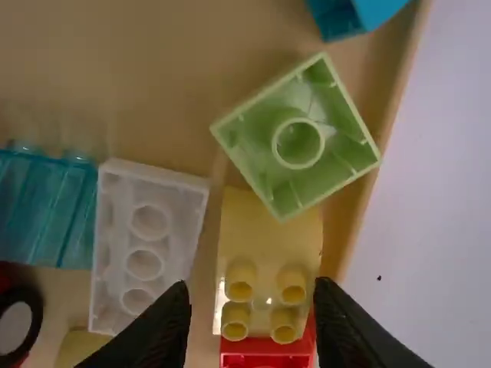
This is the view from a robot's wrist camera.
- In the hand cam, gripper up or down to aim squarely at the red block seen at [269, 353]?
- Down.
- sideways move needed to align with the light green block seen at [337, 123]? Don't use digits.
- Right by two centimetres.
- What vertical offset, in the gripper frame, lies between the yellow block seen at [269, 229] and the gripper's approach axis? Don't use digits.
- Up by two centimetres.
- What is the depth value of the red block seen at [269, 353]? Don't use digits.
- Ten centimetres.
